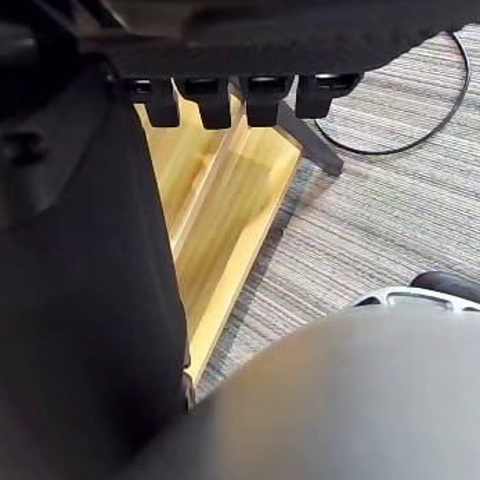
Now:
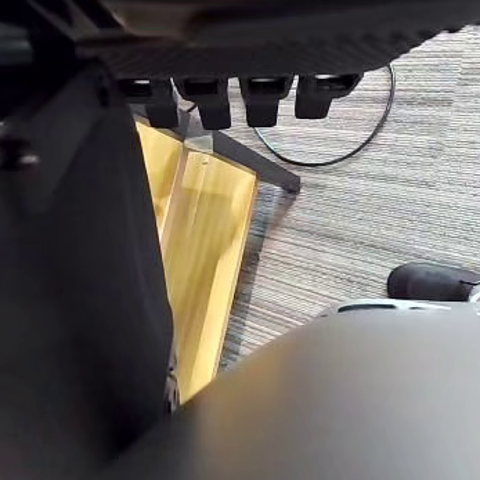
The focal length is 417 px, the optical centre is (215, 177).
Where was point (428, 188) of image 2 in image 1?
[476, 200]
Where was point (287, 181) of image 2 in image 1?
[329, 163]
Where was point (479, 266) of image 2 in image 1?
out of view
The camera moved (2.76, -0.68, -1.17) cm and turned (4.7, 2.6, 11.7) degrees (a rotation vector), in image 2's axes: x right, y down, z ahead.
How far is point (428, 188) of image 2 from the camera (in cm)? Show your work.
Match in image 1: (476, 200)
Lens distortion: small
Without the rotation = (476, 200) rotated by (-4.7, -2.6, -11.7) degrees = (454, 183)
Parallax in x = 454 - 428 = 26 px
Pixels from centre = 454 - 215 = 239 px
Depth = (focal length × move right - pixels from centre × move ahead) / parallax = (417 × 2.76 - 239 × (-1.17)) / 26 = (1150.92 - (-279.63)) / 26 = 1430.55 / 26 = 55.0 cm
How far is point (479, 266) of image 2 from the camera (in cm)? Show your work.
Match in image 1: out of view, so can't triangulate
Depth ≈ 51.0 cm
